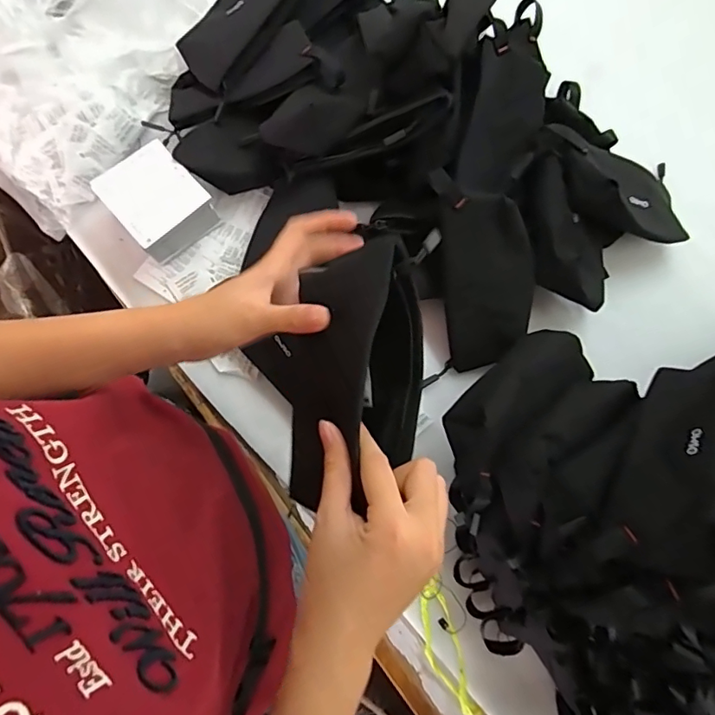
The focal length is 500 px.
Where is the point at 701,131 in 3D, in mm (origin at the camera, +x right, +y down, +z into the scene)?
(536, -353, 785)

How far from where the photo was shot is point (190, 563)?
0.993ft

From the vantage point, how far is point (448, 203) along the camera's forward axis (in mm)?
521

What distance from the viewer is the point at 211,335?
1.102 ft

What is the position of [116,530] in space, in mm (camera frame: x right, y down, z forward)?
(-130, 93, 271)

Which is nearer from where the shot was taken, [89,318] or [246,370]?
[89,318]

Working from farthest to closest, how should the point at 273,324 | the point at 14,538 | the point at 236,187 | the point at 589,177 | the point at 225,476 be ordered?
the point at 236,187, the point at 589,177, the point at 225,476, the point at 273,324, the point at 14,538

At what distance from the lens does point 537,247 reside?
0.54 metres

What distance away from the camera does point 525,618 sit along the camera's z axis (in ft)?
1.50

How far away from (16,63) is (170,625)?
2.094 ft

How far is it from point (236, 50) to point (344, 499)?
1.797 feet

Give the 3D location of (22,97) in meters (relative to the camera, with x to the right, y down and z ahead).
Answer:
(-0.372, -0.289, 0.561)

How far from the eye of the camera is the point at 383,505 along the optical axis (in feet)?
0.90

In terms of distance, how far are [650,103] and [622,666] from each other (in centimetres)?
77.6

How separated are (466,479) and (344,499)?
0.678 feet

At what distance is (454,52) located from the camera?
52.3 cm

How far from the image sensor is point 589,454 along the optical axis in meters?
0.43

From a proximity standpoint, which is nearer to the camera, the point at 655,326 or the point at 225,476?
the point at 225,476

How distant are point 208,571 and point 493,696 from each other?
0.35 metres

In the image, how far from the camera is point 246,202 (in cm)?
61.2

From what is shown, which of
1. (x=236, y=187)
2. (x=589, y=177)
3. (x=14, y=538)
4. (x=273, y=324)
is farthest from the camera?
(x=236, y=187)

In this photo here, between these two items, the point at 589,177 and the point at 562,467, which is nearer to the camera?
the point at 562,467

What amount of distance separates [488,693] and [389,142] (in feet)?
1.86
